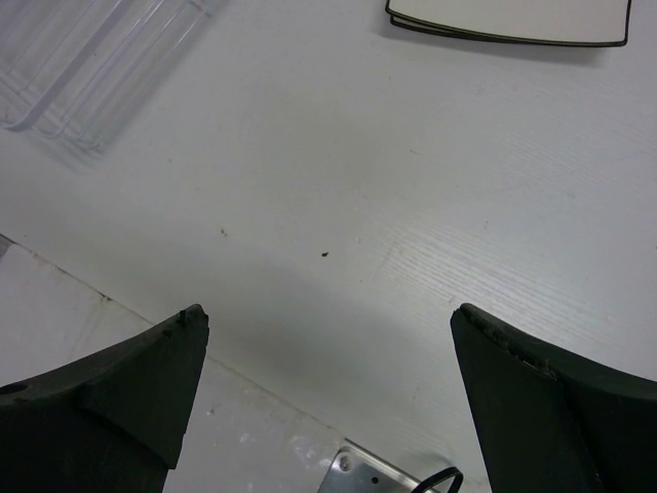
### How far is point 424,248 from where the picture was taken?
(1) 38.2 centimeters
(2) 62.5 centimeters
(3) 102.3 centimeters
(1) 38.2 centimeters

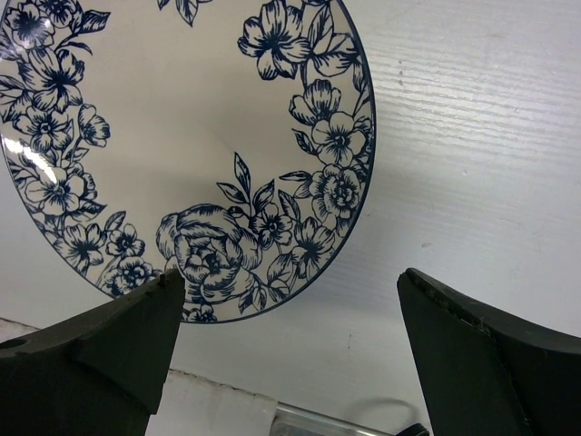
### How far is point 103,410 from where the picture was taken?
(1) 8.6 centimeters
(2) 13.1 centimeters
(1) 8.6 centimeters

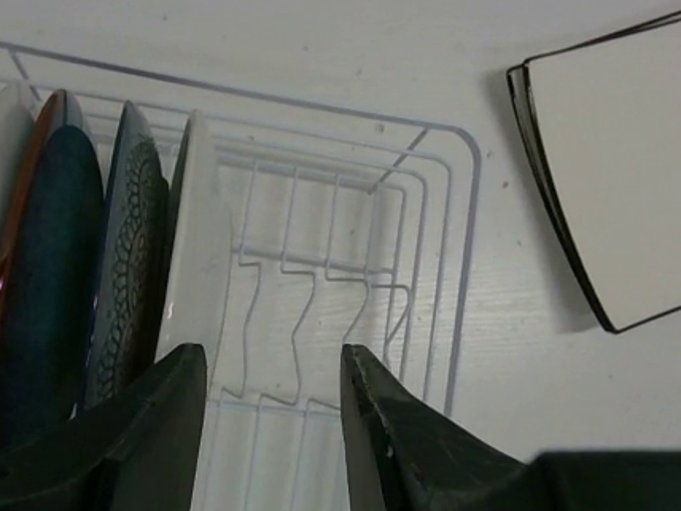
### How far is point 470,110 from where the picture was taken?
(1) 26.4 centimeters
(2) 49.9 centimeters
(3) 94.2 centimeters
(2) 49.9 centimeters

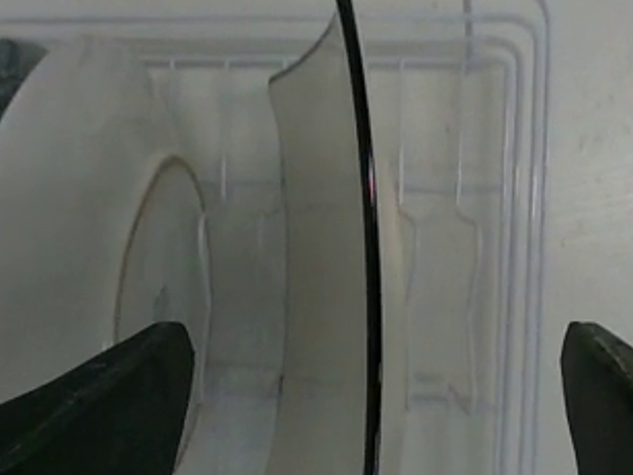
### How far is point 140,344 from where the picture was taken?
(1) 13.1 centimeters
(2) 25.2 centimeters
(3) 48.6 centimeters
(1) 13.1 centimeters

